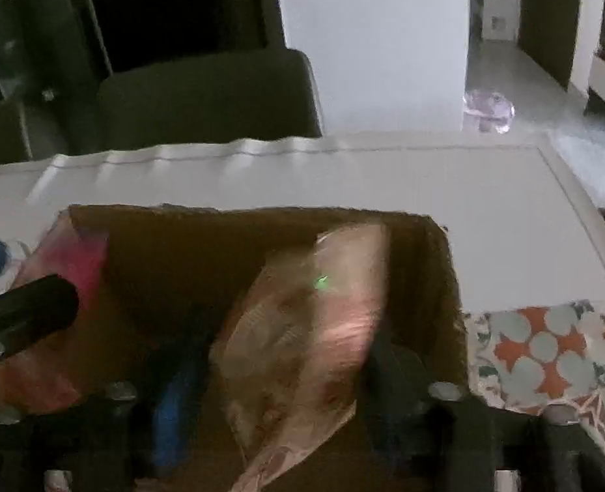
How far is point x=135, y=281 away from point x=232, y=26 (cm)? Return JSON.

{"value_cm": 131.8}

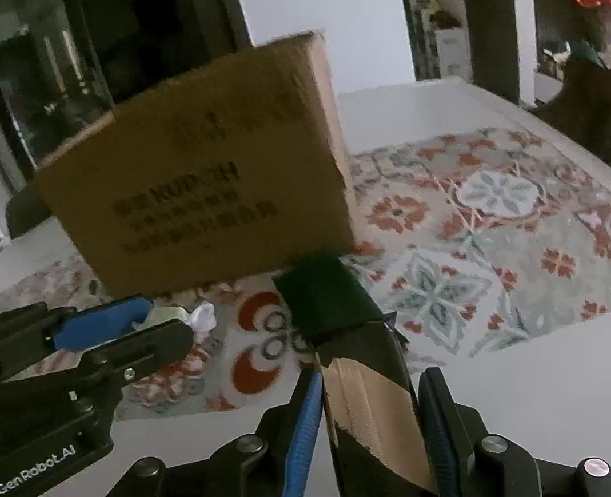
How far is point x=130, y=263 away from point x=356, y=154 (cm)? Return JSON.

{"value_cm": 26.7}

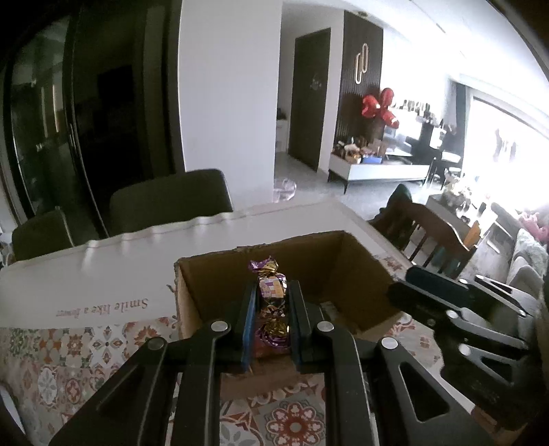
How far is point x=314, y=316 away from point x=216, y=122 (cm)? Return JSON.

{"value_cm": 125.3}

